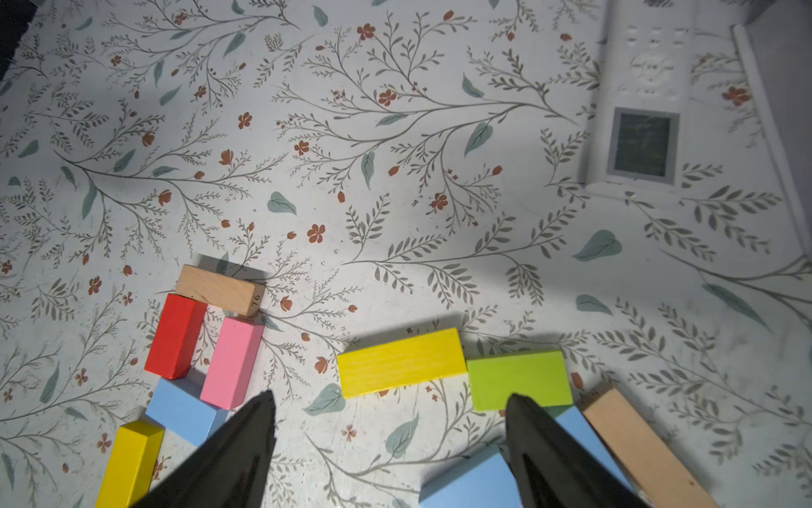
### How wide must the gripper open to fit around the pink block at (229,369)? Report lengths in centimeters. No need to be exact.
3cm.

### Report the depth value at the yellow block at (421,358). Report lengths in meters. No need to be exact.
0.20m.

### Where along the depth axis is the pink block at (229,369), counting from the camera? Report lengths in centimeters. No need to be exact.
22cm.

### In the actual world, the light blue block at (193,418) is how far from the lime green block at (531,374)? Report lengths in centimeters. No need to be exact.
25cm.

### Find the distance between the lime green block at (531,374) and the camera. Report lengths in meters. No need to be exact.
0.18m.

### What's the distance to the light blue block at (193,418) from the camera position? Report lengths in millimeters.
219mm.

